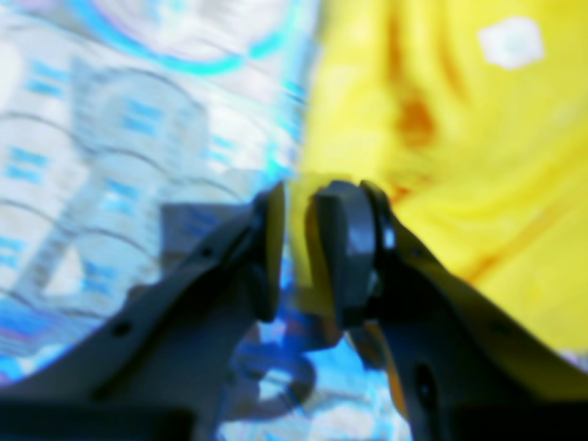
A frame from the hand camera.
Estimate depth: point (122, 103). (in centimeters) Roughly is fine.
12 cm.
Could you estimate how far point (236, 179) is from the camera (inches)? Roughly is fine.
5 in.
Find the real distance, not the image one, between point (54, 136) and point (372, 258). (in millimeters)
115 mm.
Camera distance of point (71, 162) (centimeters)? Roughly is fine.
12 cm.
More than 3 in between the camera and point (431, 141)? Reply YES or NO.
YES.
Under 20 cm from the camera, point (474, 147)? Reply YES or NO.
YES.
